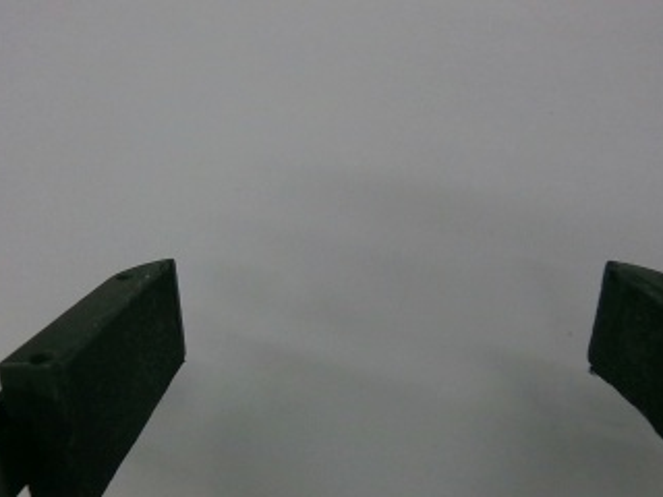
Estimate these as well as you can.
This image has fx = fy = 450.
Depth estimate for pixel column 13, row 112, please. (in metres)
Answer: Depth: 0.181 metres.
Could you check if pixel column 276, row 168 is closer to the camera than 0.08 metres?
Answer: No.
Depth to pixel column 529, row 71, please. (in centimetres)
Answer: It's about 19.1 centimetres away.
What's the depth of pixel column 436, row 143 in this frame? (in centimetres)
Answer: I'd estimate 16.5 centimetres.
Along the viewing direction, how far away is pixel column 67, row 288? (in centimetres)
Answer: I'd say 13.1 centimetres.
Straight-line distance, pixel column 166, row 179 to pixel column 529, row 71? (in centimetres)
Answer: Looks like 15.6 centimetres.
